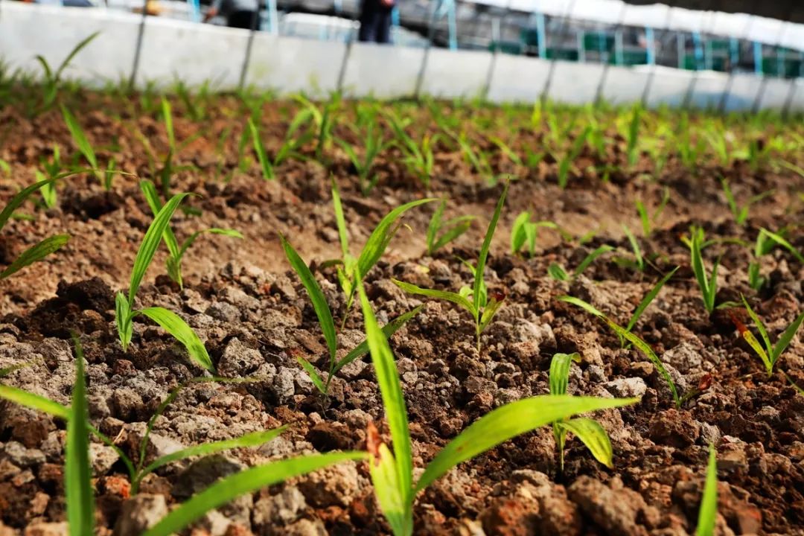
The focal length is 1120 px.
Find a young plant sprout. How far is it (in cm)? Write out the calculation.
Location: (157, 313)
Edges: (157, 213), (197, 364)
Span in the image = √((197 - 157)² + (364 - 213)²) = 156 px
Actual span ≈ 9.1 cm
Depth = focal length × actual span / span in the image = 1120 × 9.1 / 156 = 65.3 cm
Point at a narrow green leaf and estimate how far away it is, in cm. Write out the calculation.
Location: (390, 396)
Edges: (358, 277), (412, 501)
Span in the image = √((412 - 358)² + (501 - 277)²) = 230 px
Actual span ≈ 10.4 cm
Depth = focal length × actual span / span in the image = 1120 × 10.4 / 230 = 50.6 cm
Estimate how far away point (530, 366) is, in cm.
70.4
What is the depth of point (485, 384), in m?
0.663
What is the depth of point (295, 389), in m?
0.646
